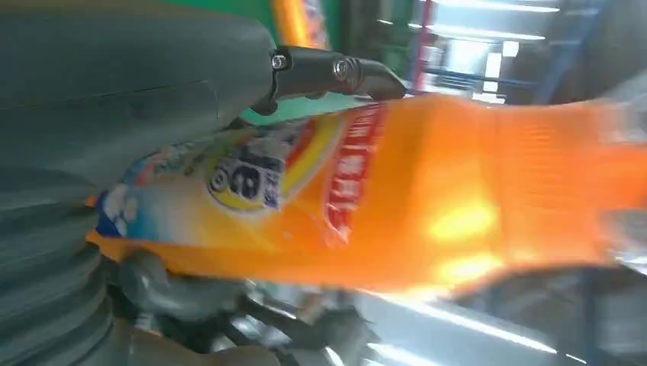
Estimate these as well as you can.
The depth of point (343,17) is eighty-one centimetres.
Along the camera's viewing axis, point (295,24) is fifty centimetres out.
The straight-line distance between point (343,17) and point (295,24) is thirty-seven centimetres.
